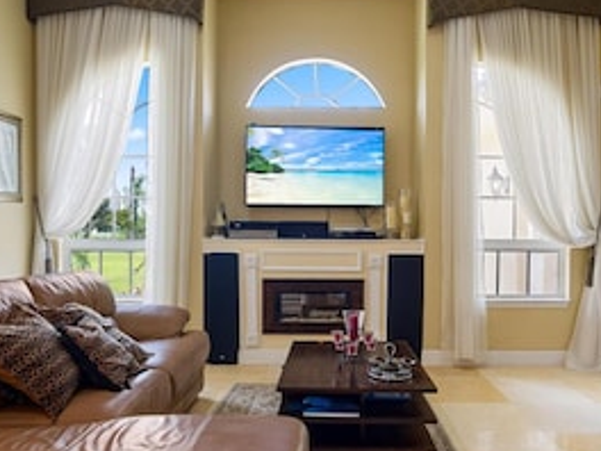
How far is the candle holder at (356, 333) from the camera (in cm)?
350.8
